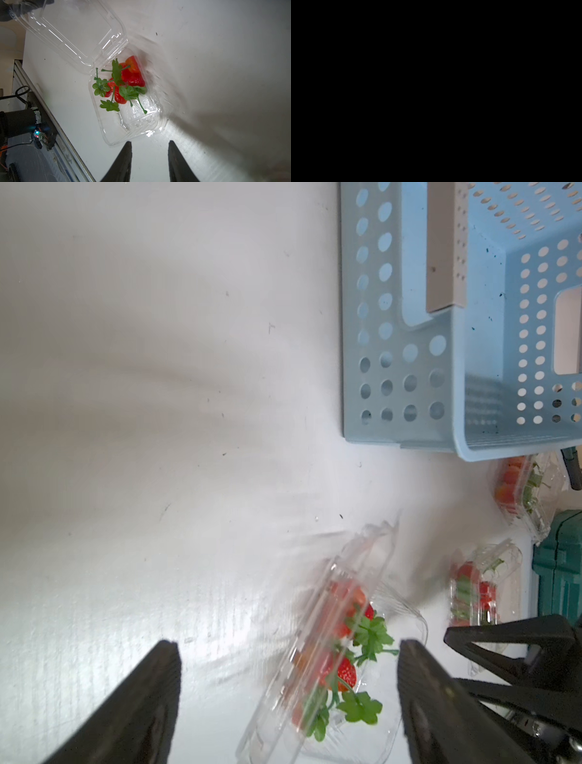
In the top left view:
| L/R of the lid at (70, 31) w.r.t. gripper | Left |
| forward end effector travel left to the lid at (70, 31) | 186mm |
